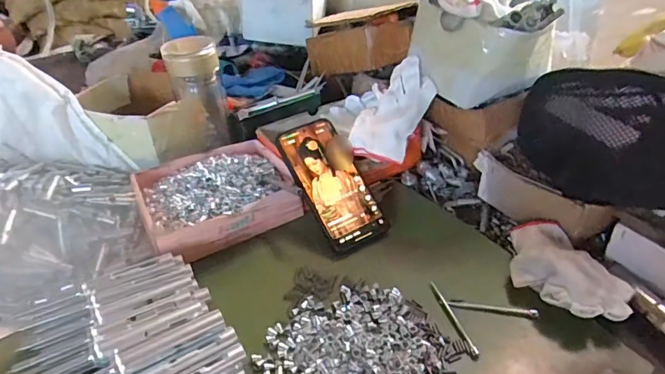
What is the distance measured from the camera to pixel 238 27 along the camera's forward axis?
80.4 cm

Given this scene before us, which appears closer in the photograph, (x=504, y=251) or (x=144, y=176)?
(x=504, y=251)

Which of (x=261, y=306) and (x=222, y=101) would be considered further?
(x=222, y=101)

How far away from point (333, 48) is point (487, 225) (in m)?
0.353

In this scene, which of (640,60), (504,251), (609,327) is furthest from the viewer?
(640,60)

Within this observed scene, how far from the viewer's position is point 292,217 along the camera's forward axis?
1.856 ft

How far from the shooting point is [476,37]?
516mm

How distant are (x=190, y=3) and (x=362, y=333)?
58.9 centimetres

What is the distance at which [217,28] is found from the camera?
790 mm

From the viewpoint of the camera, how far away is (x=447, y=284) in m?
0.475

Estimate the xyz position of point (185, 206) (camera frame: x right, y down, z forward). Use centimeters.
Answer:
(-16.6, 2.2, 52.6)

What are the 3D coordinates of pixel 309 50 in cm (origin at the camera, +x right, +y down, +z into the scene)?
(-3.7, -21.8, 74.7)

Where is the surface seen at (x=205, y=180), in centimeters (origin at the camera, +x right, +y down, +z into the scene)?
(-15.3, -0.8, 56.3)

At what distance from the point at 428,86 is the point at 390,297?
271 mm

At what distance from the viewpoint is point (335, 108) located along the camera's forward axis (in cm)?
69.5

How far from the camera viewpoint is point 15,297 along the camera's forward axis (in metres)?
0.474

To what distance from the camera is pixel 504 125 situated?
57.3cm

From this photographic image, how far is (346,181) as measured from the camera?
0.551 m

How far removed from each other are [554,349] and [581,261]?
85 mm

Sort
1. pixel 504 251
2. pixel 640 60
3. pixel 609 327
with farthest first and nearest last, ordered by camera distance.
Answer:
pixel 640 60
pixel 504 251
pixel 609 327

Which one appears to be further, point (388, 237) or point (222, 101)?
point (222, 101)

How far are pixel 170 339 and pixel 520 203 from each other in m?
0.388

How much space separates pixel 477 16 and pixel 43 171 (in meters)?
0.578
